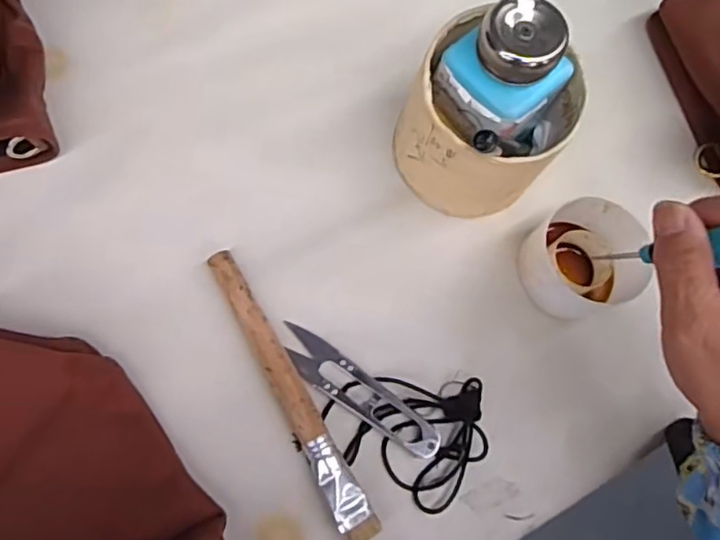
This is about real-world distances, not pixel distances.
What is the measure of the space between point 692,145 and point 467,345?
0.20 m

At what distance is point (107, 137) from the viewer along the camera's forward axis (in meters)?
0.36

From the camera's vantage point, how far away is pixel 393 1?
388mm

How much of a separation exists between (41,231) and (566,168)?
31.7 centimetres

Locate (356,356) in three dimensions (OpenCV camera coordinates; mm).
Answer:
(-2, 48, 340)

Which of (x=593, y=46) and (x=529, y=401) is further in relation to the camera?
(x=593, y=46)

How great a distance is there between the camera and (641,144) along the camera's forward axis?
39.8 centimetres

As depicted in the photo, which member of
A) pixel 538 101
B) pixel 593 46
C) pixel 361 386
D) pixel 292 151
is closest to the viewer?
pixel 538 101

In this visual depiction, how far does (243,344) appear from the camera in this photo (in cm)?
32.2

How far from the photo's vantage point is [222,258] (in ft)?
1.10

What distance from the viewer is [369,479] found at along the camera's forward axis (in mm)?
324

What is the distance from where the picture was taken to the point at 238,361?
1.051 ft

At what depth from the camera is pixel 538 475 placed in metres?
0.34

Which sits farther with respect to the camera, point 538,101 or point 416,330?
point 416,330

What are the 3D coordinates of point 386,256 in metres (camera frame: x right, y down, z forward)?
(0.015, -0.008, 0.357)

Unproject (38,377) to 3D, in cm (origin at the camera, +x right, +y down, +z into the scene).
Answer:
(-15.7, 5.2, 29.4)

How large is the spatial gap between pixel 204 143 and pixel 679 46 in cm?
30.9

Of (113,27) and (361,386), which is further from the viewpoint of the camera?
(113,27)

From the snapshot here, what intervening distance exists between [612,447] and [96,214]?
0.32m

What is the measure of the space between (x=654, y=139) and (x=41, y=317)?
1.273 ft

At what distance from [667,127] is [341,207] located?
223mm

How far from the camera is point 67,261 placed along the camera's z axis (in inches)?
13.18

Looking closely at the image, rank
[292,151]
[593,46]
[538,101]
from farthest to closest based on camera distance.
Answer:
1. [593,46]
2. [292,151]
3. [538,101]
